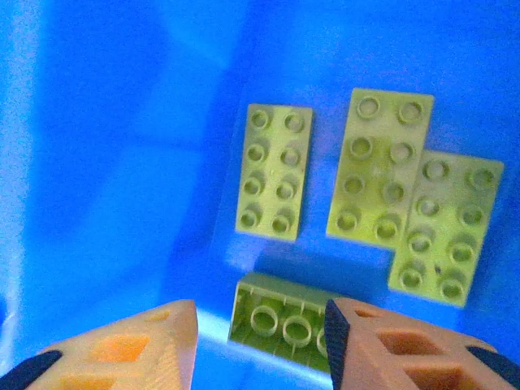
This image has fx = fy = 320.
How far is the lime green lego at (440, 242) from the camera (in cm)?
13.6
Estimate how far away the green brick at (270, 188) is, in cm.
15.4
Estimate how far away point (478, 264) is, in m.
0.138
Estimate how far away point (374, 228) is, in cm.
13.2
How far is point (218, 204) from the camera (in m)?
0.169
